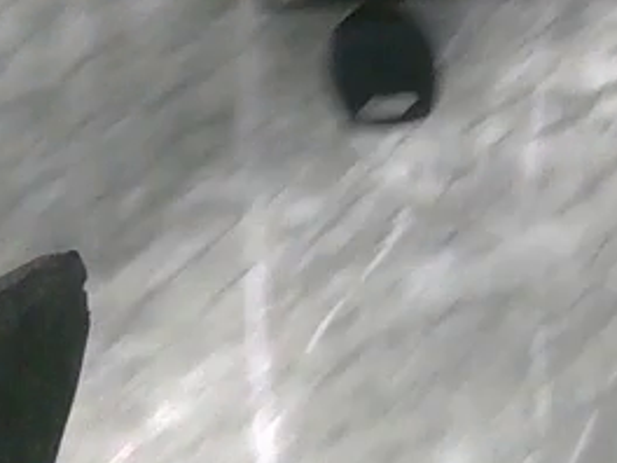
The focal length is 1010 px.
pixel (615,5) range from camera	252 millimeters
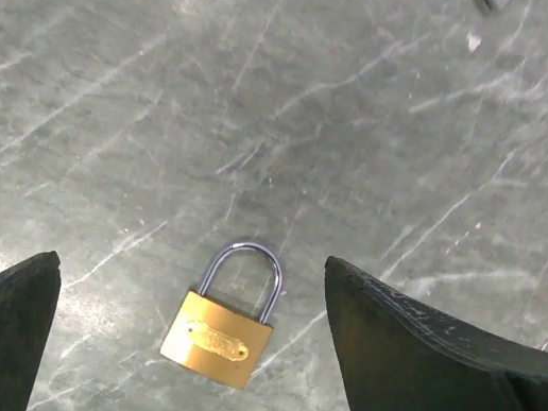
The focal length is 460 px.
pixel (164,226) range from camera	321 millimeters
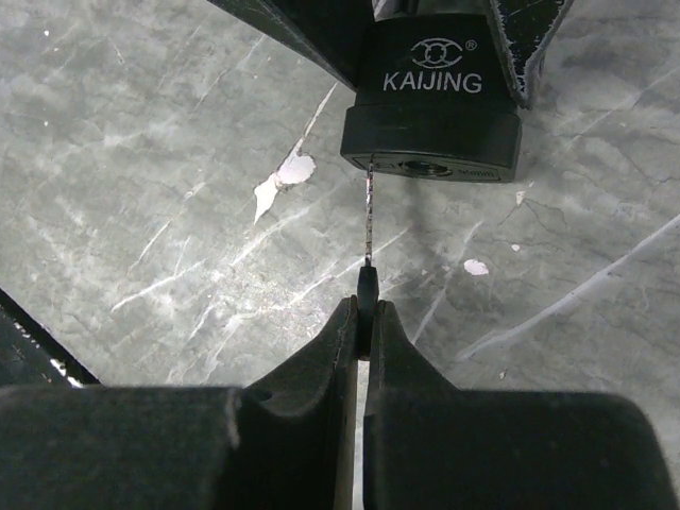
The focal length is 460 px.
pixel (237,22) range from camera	198 millimeters
